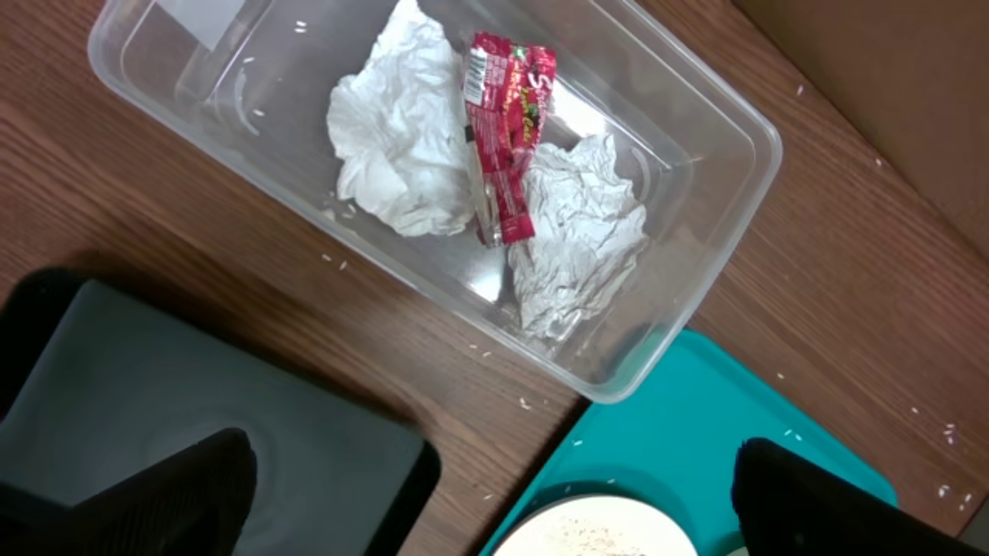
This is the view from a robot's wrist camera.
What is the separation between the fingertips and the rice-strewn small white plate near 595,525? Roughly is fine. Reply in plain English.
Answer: The separation between the fingertips and the rice-strewn small white plate near 595,525 measures 34 centimetres.
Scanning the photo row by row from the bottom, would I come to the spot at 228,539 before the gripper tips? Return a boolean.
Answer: True.
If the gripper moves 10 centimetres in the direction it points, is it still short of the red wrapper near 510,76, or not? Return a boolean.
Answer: true
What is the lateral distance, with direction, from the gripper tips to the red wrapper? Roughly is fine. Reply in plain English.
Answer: For the fingers to line up with the red wrapper, the hand should shift 1 centimetre right.
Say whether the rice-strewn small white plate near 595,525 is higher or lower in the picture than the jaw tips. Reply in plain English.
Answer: The rice-strewn small white plate near 595,525 is lower in the picture.
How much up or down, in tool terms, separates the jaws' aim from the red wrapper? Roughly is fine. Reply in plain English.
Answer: In the wrist camera image, the vertical offset of the red wrapper from the gripper's pointing line is 5 centimetres up.
